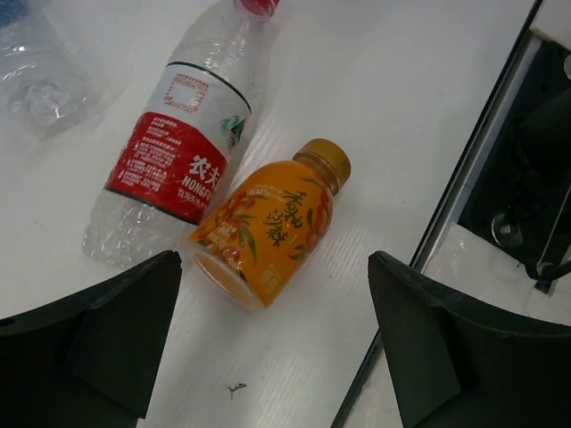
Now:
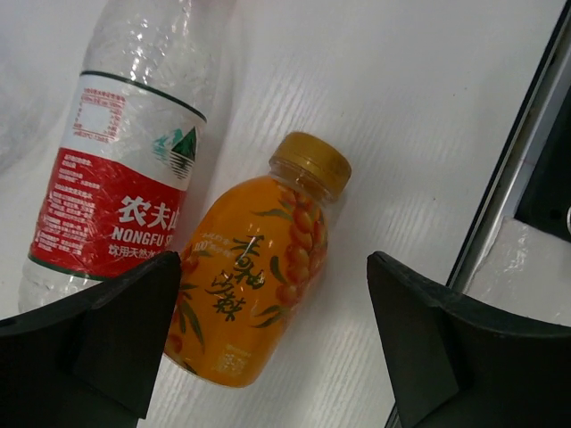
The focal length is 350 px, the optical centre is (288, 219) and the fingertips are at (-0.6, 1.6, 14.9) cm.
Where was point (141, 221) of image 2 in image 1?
[202, 176]
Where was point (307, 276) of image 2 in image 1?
[321, 234]
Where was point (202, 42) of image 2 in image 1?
[260, 61]
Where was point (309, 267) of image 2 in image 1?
[324, 227]
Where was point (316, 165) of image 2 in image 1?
[334, 160]
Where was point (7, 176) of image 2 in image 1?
[64, 135]
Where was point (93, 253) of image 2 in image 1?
[167, 192]
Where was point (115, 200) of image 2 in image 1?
[189, 155]
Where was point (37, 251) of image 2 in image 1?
[119, 185]
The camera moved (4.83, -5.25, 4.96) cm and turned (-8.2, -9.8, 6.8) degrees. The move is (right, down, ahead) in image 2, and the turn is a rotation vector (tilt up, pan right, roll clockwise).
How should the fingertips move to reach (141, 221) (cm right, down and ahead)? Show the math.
Match in image 1: (202, 176)
Lens distortion: small
With the camera's turn undone = (202, 176) rotated by (8.2, 9.8, -6.8) degrees = (255, 133)
Disparity in x = 255 − 141 = 114 px
Pixels from centre = 255 − 288 = -33 px
Depth = (focal length × move right − pixels from centre × move ahead) ÷ disparity = (350 × 4.83 − (-33) × 4.96) ÷ 114 = (1690.5 − (-163.68)) ÷ 114 = 1854.18 ÷ 114 = 16.3 cm
Right of the camera = (x − centre x) × depth ÷ focal length = (141 − 288) × 16.3 ÷ 350 = -6.8 cm
Down from the camera = (y − centre y) × depth ÷ focal length = (221 − 219) × 16.3 ÷ 350 = 0.1 cm
Offset = (right, down, depth) − fingertips = (-6.8, 0.1, 16.3) − (-0.6, 1.6, 14.9) = (-6.2, -1.5, 1.4) cm
Is that point where the fingertips would close? no
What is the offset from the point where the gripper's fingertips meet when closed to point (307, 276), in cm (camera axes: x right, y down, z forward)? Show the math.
Match in image 1: (321, 234)
Lens distortion: small
With the camera's turn undone = (321, 234) rotated by (8.2, 9.8, -6.8) degrees = (382, 176)
Disparity in y = 176 − 276 = -100 px
Pixels from centre = 176 − 219 = -43 px
Depth = (focal length × move down − pixels from centre × move ahead) ÷ disparity = (350 × (-5.25) − (-43) × 4.96) ÷ (-100) = (-1837.5 − (-213.28)) ÷ (-100) = -1624.22 ÷ (-100) = 16.2 cm
Right of the camera = (x − centre x) × depth ÷ focal length = (307 − 288) × 16.2 ÷ 350 = 0.9 cm
Down from the camera = (y − centre y) × depth ÷ focal length = (276 − 219) × 16.2 ÷ 350 = 2.6 cm
Offset = (right, down, depth) − fingertips = (0.9, 2.6, 16.2) − (-0.6, 1.6, 14.9) = (1.5, 1.0, 1.3) cm
Is that point where the fingertips would close? maybe
